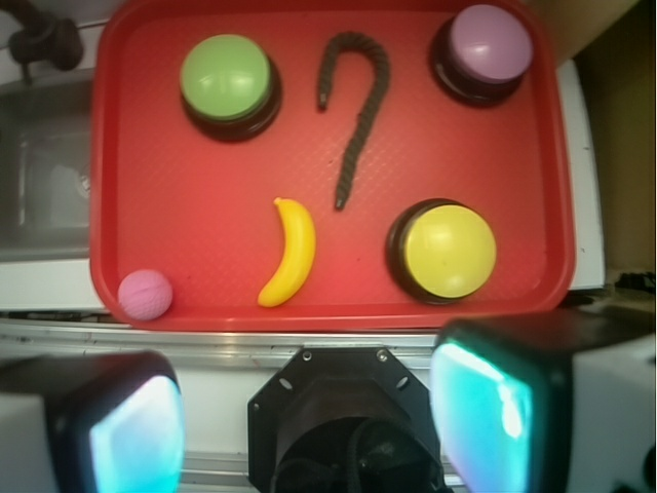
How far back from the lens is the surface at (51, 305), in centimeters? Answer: 27.4 cm
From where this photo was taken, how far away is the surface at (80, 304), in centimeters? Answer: 27.5 cm
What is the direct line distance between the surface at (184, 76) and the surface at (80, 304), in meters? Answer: 0.205 m
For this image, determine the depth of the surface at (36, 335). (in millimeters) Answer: 272 mm
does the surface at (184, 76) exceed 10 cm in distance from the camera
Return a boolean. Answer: True
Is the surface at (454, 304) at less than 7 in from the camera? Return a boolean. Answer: False
